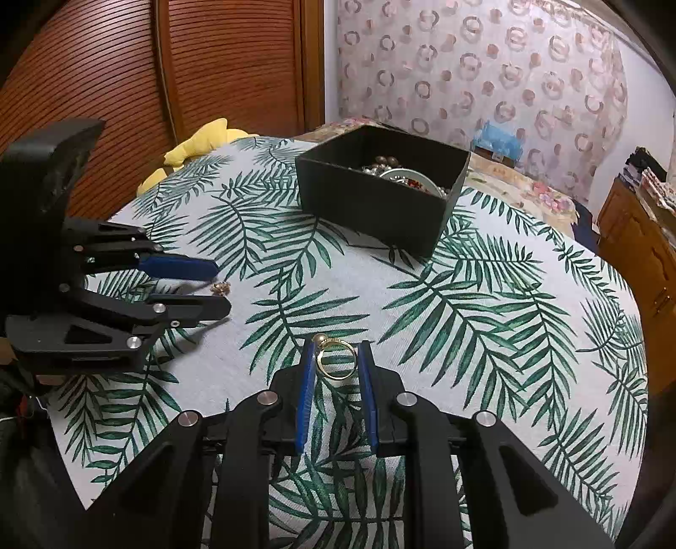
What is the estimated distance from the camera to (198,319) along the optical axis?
138mm

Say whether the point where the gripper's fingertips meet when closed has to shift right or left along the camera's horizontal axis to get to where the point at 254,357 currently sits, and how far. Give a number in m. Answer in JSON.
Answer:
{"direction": "left", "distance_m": 0.051}

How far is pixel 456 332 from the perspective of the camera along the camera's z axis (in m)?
0.156

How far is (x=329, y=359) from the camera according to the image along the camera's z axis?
0.148 m

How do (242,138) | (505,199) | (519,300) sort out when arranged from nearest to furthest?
(519,300) < (242,138) < (505,199)

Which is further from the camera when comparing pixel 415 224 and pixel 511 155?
pixel 511 155

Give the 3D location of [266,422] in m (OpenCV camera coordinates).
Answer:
(-0.022, 0.044, 0.072)

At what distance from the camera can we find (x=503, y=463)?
0.047 meters

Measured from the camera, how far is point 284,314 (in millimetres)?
168

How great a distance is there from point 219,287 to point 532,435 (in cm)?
23.3

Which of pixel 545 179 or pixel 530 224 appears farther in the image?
pixel 545 179

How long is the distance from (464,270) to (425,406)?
147mm

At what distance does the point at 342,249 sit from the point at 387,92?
6.995 ft

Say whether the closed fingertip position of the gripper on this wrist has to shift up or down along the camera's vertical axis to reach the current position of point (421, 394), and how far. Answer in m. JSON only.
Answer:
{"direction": "down", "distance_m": 0.025}

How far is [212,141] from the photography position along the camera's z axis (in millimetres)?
577

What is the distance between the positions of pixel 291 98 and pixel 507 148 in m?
1.467

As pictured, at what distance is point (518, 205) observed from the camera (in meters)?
0.817

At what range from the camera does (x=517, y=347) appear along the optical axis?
14.4 centimetres

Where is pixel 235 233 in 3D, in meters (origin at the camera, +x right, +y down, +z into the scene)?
(-0.094, -0.048, 0.226)

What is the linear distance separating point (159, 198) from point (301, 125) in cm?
121.2

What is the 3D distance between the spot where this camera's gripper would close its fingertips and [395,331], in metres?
0.047

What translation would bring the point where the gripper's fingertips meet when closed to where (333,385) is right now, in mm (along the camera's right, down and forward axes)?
(-3, 19, 8)

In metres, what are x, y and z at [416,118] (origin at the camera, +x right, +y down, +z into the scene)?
(0.632, -1.326, 1.686)

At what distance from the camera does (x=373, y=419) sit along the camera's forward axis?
0.074m

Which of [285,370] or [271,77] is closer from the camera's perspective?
[285,370]

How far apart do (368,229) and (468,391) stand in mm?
145

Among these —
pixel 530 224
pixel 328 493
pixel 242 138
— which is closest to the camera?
pixel 328 493
